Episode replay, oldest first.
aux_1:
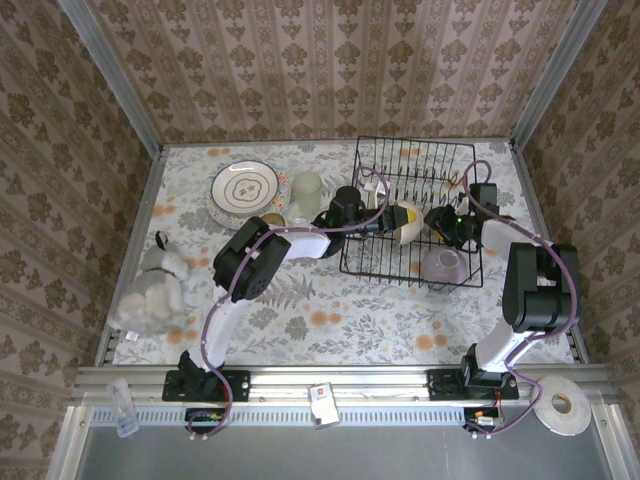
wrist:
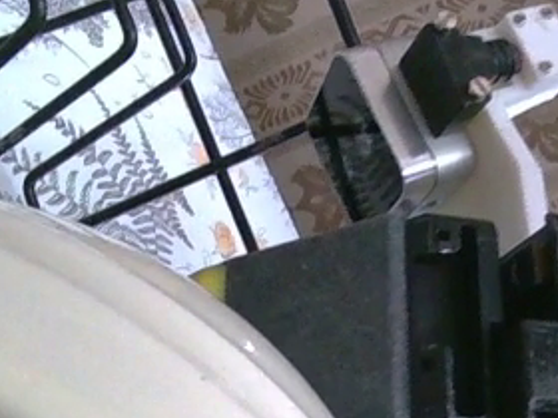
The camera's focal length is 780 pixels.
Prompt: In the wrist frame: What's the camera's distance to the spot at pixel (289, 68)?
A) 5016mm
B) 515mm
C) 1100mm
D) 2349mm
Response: B

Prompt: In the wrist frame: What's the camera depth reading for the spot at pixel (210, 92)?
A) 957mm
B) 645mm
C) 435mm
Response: C

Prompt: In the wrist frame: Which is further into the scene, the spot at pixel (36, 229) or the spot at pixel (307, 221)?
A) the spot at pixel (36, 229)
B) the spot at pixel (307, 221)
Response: B

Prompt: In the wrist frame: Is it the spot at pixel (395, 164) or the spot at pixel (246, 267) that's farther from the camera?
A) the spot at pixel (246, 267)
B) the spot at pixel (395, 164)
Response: B

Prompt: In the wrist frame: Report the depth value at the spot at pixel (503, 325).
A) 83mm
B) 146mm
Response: B

